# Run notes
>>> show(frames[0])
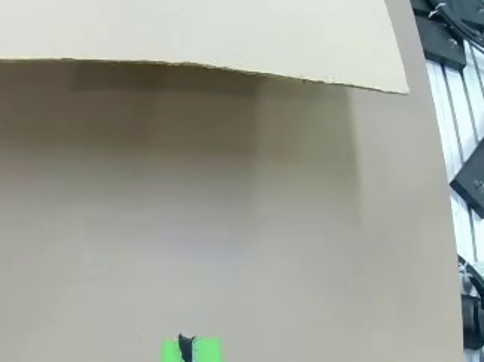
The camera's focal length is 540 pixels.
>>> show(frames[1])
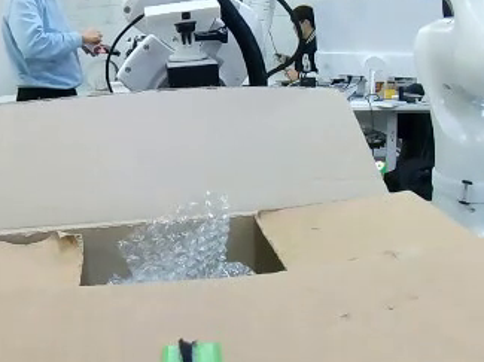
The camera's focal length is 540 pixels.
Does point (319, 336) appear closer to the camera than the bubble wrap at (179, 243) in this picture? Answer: yes
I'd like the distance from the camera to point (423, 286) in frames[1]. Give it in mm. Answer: 212mm
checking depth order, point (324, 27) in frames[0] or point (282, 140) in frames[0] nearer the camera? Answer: point (324, 27) in frames[0]
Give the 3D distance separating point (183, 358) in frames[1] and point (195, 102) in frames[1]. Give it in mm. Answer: 329mm
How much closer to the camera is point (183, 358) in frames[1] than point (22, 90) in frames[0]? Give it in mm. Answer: 261mm
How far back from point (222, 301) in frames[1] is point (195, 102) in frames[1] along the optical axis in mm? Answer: 245mm
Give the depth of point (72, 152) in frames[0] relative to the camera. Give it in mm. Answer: 385mm
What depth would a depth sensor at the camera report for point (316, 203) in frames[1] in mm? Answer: 384mm
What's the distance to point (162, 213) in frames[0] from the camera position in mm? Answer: 379mm
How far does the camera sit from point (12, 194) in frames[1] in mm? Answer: 358mm
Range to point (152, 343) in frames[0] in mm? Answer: 341mm
